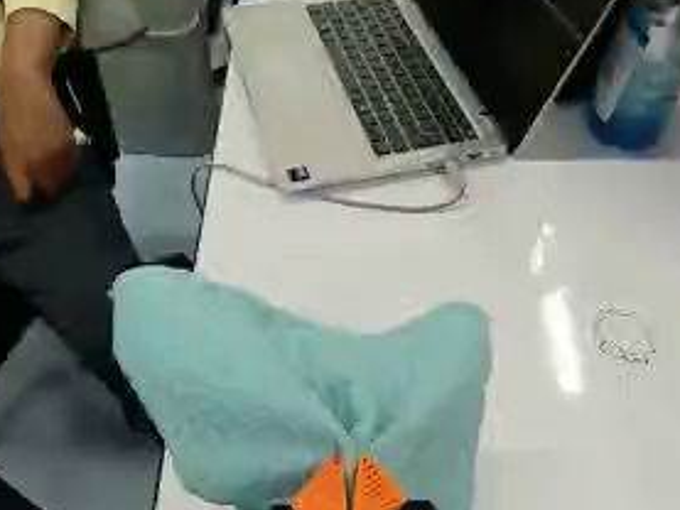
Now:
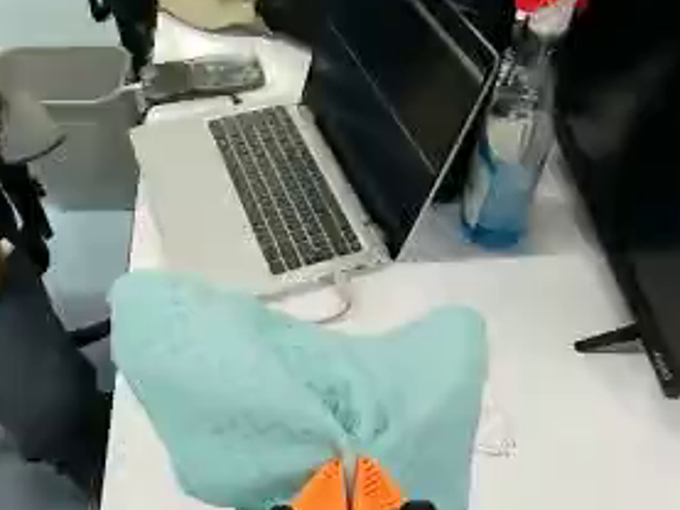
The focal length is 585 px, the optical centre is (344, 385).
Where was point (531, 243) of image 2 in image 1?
[674, 144]
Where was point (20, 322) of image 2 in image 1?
[88, 221]
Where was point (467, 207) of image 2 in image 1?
[601, 102]
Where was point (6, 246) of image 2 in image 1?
[79, 136]
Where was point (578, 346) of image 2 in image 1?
out of view
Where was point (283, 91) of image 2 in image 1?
out of view
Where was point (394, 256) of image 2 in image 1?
[512, 148]
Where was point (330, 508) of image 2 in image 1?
moved
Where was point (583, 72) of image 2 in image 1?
out of view
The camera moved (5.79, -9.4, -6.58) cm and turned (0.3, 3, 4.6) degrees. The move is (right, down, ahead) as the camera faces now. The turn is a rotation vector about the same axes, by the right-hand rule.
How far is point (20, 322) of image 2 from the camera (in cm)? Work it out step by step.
Match in image 1: (88, 221)
Lens distortion: small
With the camera's turn undone = (88, 221) rotated by (-0.3, -3, -4.6) degrees = (38, 243)
Disparity in y = 243 - 322 = -79 px
Pixels from centre = 243 - 385 = -142 px
Depth = (focal length * move down - pixels from centre * move ahead) / disparity = (585 * (-9.4) - (-142) * (-6.58)) / (-79) = (-5499 - 934.36) / (-79) = -6433.36 / (-79) = 81.4 cm
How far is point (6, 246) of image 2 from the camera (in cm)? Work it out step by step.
Match in image 1: (79, 136)
Lens distortion: small
With the camera's turn undone = (79, 136) rotated by (-0.3, -3, -4.6) degrees = (22, 157)
Disparity in y = 157 - 246 = -89 px
Pixels from centre = 157 - 385 = -228 px
Depth = (focal length * move down - pixels from centre * move ahead) / disparity = (585 * (-9.4) - (-228) * (-6.58)) / (-89) = (-5499 - 1500.24) / (-89) = -6999.24 / (-89) = 78.6 cm
